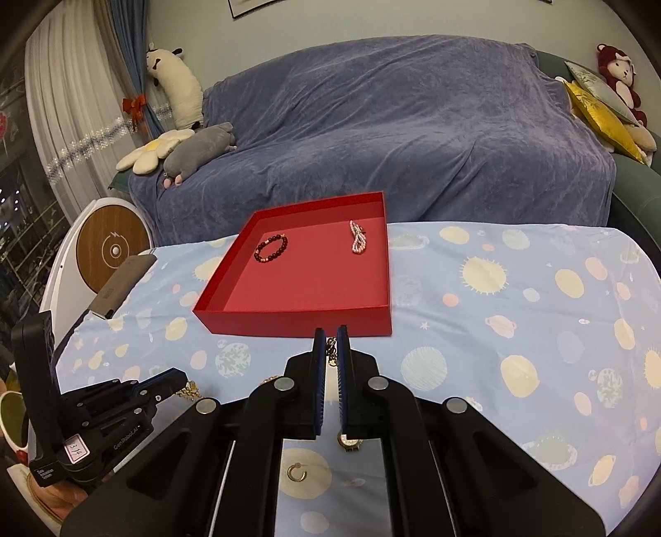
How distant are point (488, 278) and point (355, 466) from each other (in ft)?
0.866

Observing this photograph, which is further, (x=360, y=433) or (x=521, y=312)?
(x=521, y=312)

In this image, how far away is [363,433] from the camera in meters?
0.066

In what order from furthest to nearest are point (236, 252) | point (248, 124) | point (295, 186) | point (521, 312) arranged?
1. point (248, 124)
2. point (295, 186)
3. point (236, 252)
4. point (521, 312)

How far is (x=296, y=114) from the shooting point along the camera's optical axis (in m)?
1.073

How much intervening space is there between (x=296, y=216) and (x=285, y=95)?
1.045m

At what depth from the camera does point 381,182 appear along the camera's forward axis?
759 mm

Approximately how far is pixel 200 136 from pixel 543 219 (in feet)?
5.099

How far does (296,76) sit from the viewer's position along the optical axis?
1.057 metres

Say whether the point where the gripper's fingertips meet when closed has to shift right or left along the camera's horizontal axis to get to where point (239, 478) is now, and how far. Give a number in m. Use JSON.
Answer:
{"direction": "left", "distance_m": 0.022}

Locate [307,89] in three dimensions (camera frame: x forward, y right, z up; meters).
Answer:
(1.013, -0.114, 0.874)

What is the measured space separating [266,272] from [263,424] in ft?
1.129

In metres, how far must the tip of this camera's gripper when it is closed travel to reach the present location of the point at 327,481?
0.147

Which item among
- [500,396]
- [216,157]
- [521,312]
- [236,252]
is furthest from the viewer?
[216,157]

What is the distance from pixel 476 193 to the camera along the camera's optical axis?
0.683 metres

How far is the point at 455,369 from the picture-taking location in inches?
8.34

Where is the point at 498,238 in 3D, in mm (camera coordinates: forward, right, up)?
(328, 258, 46)

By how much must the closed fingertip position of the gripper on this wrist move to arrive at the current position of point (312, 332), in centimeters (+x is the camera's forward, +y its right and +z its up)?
(14.1, -2.1, -3.3)

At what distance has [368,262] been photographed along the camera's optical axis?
0.352m

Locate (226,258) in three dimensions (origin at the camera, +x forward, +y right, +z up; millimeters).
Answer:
(366, -160, 15)

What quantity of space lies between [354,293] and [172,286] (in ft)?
1.141

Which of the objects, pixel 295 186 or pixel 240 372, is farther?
pixel 295 186

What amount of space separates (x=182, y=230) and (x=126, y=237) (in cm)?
31.7

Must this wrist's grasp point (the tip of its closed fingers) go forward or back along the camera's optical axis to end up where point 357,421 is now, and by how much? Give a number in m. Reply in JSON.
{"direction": "back", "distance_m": 0.063}

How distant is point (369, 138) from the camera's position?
2.633 ft

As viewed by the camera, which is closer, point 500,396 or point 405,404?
point 405,404

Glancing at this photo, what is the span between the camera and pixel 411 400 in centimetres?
6.8
